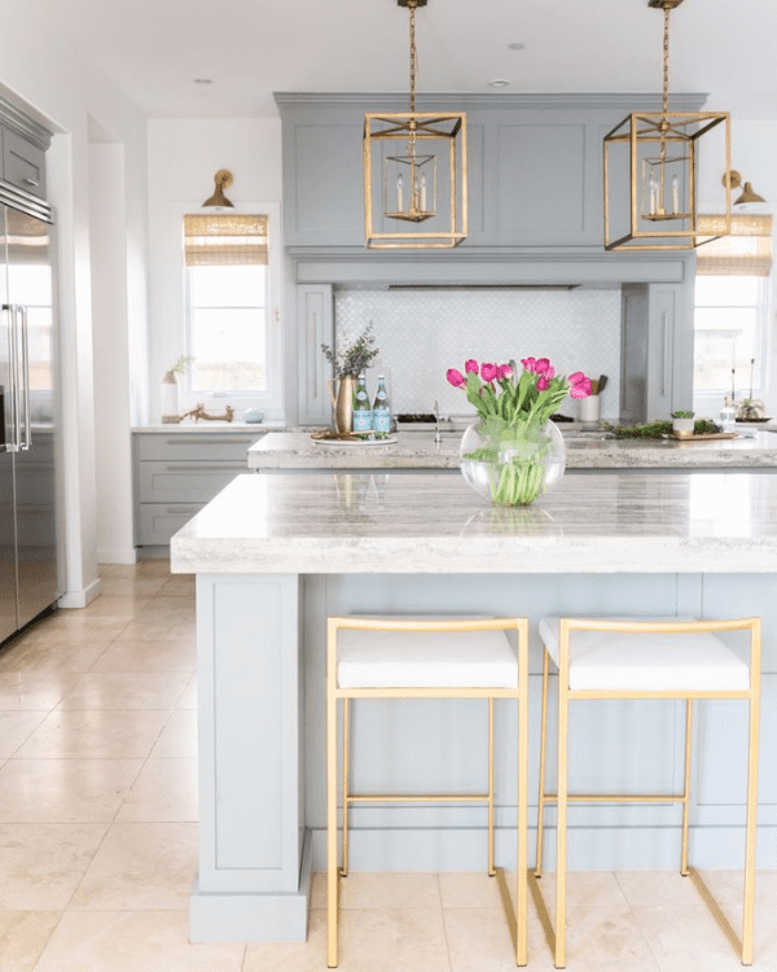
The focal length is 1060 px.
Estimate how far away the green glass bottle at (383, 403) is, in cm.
495.7
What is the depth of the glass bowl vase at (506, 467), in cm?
259.2
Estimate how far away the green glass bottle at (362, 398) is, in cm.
494.5
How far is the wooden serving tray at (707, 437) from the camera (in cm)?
492.6
